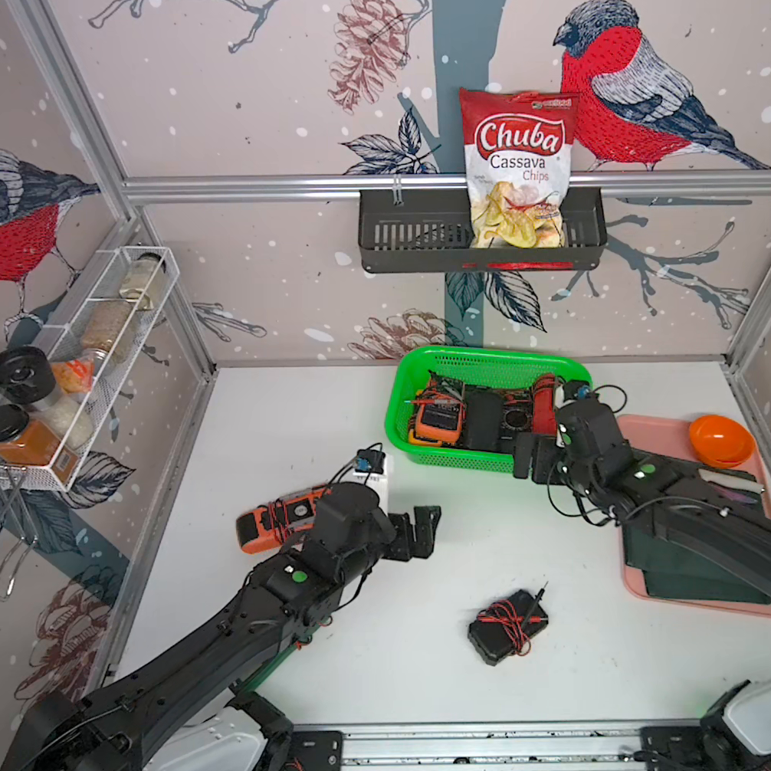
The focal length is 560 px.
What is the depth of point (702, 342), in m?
1.241
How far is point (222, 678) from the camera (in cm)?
49.9
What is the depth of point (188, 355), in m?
1.217
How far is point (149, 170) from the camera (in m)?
0.936
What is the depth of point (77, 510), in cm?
86.6
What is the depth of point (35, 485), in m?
0.651
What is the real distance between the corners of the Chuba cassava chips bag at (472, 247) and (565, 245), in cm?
14.8
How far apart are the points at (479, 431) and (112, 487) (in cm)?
64.4
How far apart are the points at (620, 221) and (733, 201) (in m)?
0.199
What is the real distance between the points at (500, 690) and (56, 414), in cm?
69.9
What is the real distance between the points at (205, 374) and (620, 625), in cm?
99.7
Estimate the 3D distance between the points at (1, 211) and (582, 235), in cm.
84.9
